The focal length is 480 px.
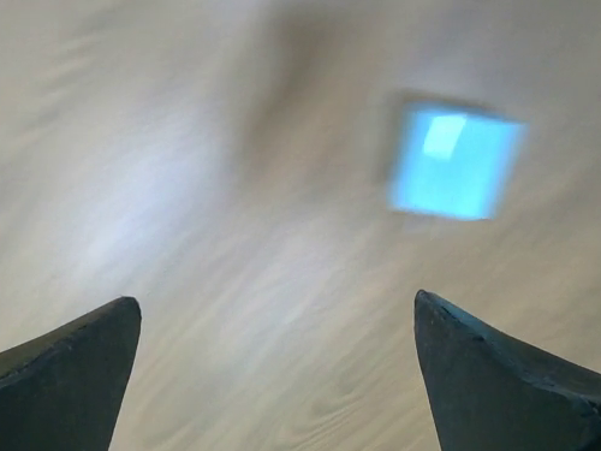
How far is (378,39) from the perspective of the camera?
0.21m

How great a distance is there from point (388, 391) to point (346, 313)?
0.06m

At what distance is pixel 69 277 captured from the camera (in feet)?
0.82

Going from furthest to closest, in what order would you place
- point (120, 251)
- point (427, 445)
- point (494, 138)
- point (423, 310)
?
1. point (427, 445)
2. point (120, 251)
3. point (494, 138)
4. point (423, 310)

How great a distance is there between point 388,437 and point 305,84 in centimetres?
21.8

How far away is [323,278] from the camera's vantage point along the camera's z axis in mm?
251

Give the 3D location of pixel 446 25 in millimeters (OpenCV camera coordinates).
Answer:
(62, -85, 205)

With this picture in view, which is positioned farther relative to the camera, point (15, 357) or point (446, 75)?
point (446, 75)

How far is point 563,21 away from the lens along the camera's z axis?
8.06 inches

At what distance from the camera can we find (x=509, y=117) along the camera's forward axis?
22.0 centimetres

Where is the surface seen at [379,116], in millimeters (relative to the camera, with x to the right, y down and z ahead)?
(36, -50, 219)

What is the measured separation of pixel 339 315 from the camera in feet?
0.85

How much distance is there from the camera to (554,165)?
0.751 feet

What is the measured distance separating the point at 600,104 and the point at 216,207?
18.4 centimetres

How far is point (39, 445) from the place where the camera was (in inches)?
3.53

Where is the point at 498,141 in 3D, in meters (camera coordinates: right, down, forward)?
(0.081, -0.034, 0.197)

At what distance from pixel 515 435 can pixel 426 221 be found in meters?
0.17

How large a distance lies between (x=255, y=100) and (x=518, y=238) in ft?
0.49

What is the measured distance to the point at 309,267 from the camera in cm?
24.9

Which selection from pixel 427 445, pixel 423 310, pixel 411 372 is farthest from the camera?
pixel 427 445

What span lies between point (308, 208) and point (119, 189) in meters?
0.09

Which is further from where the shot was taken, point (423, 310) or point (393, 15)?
point (393, 15)
